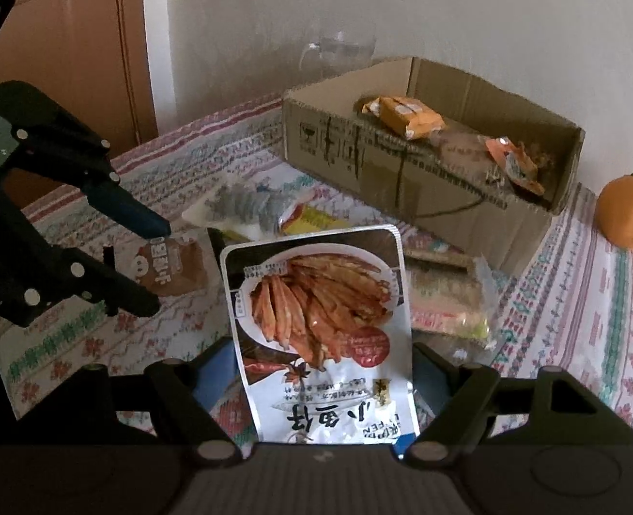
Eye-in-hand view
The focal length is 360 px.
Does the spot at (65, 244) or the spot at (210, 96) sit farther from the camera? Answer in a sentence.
From the camera's viewpoint, the farther of the spot at (65, 244) and the spot at (210, 96) is the spot at (210, 96).

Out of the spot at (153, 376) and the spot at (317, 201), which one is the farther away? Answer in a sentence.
Comparing the spot at (317, 201) and the spot at (153, 376), the more distant object is the spot at (317, 201).

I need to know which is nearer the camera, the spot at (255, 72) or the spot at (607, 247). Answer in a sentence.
Checking the spot at (255, 72) against the spot at (607, 247), the one with less depth is the spot at (607, 247).

